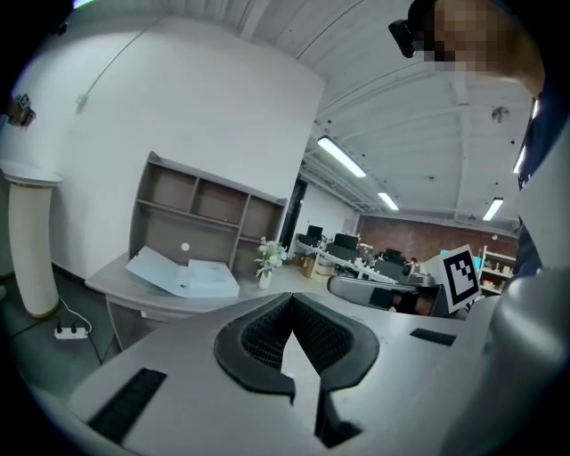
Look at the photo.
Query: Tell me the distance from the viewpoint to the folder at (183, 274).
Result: About 62.5 cm.
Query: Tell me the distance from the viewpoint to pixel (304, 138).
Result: About 104.5 cm.
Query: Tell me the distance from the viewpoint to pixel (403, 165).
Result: About 199.4 cm.
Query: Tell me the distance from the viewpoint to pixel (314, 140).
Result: About 220.5 cm.
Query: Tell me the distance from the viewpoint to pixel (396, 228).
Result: About 400.4 cm.
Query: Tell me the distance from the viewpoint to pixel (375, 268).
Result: About 205.2 cm.
